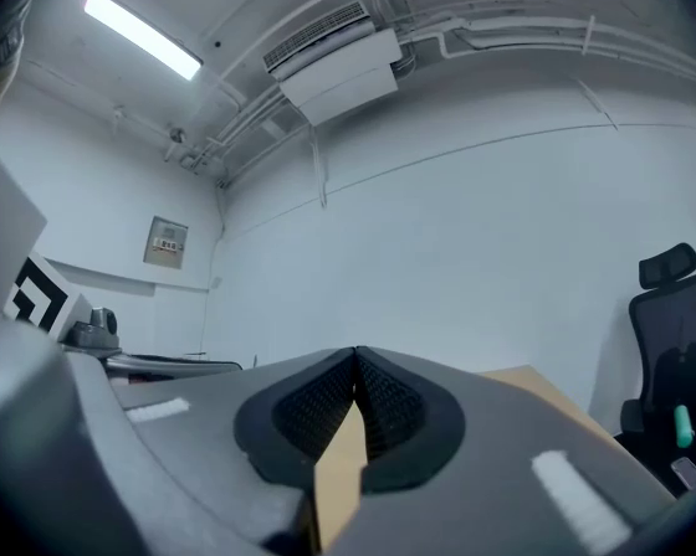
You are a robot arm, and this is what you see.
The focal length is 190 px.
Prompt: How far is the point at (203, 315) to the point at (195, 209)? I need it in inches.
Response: Approximately 46.9 inches.

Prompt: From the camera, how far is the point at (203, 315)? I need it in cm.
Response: It's roughly 181.8 centimetres from the lens.

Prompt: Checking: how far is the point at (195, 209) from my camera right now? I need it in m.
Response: I'd say 1.726 metres.

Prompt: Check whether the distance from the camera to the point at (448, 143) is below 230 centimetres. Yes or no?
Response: yes

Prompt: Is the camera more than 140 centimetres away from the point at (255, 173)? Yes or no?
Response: yes

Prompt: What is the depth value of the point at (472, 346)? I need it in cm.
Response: I'd estimate 81.4 centimetres.

